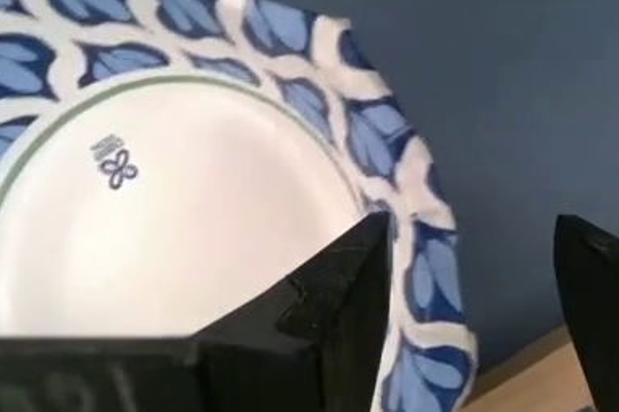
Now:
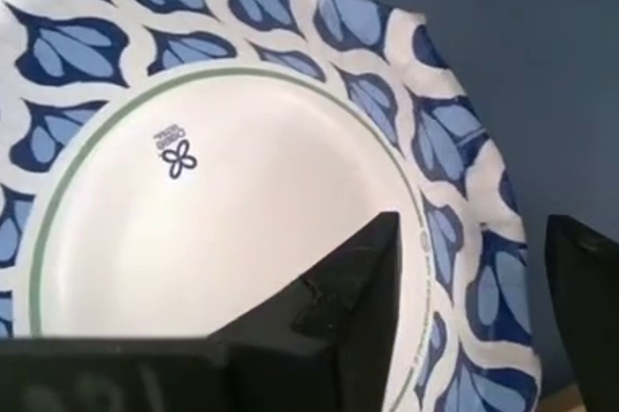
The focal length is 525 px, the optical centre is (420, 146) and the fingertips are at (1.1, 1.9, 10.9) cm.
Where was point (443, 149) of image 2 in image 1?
[374, 147]
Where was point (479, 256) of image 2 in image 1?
[412, 244]
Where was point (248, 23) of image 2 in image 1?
[178, 33]
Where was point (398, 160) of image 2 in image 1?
[336, 159]
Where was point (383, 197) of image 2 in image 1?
[324, 195]
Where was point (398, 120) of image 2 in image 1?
[331, 120]
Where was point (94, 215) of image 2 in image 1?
[31, 231]
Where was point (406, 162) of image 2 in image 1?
[343, 160]
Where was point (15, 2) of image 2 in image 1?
out of view
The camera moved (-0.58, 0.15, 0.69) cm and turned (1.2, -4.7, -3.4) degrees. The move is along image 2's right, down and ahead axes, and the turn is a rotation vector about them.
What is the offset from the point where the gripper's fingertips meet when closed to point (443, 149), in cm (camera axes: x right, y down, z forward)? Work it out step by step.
Match in image 1: (374, 147)
Lens distortion: small
With the camera's turn undone = (374, 147) rotated by (-1.2, 4.7, 3.4) degrees = (417, 157)
Disparity in x = 417 - 443 = -26 px
Pixels from centre = 417 - 420 = -3 px
Depth = (focal length * move right - pixels from centre * move ahead) / disparity = (525 * (-0.58) - (-3) * 0.69) / (-26) = (-304.5 - (-2.07)) / (-26) = -302.43 / (-26) = 11.6 cm
Right of the camera = (x - centre x) * depth / focal length = (443 - 420) * 11.6 / 525 = 0.5 cm
Down from the camera = (y - centre y) * depth / focal length = (149 - 146) * 11.6 / 525 = 0.1 cm
Offset = (right, down, depth) - fingertips = (0.5, 0.1, 11.6) - (1.1, 1.9, 10.9) = (-0.6, -1.8, 0.7) cm
Would the fingertips close on that exact spot? maybe
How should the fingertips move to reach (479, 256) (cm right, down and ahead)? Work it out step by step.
Match in image 1: (412, 244)
Lens distortion: small
With the camera's turn undone = (412, 244) rotated by (-1.2, 4.7, 3.4) degrees = (449, 256)
Disparity in x = 449 - 479 = -30 px
Pixels from centre = 449 - 420 = 29 px
Depth = (focal length * move right - pixels from centre * move ahead) / disparity = (525 * (-0.58) - 29 * 0.69) / (-30) = (-304.5 - 20.01) / (-30) = -324.51 / (-30) = 10.8 cm
Right of the camera = (x - centre x) * depth / focal length = (479 - 420) * 10.8 / 525 = 1.2 cm
Down from the camera = (y - centre y) * depth / focal length = (256 - 146) * 10.8 / 525 = 2.3 cm
Offset = (right, down, depth) - fingertips = (1.2, 2.3, 10.8) - (1.1, 1.9, 10.9) = (0.1, 0.4, -0.1) cm
Would the fingertips close on that exact spot? yes
